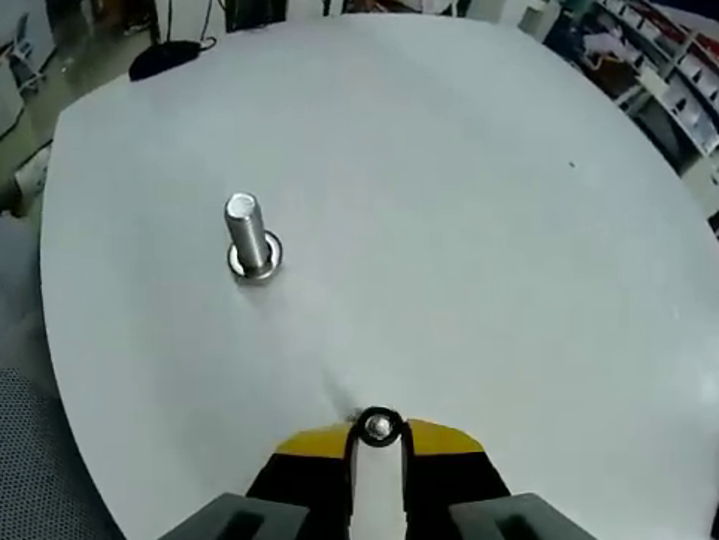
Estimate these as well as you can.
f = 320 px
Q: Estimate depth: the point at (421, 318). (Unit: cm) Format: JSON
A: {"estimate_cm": 21.5}
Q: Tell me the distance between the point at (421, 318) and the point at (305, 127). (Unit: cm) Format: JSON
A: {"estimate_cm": 21.3}
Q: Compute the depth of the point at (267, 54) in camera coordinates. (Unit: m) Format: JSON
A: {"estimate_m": 0.360}
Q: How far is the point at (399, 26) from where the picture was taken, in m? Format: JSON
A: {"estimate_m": 0.482}
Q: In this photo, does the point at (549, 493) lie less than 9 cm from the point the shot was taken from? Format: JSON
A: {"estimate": false}
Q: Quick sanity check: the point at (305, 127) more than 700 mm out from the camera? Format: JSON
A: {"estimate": false}
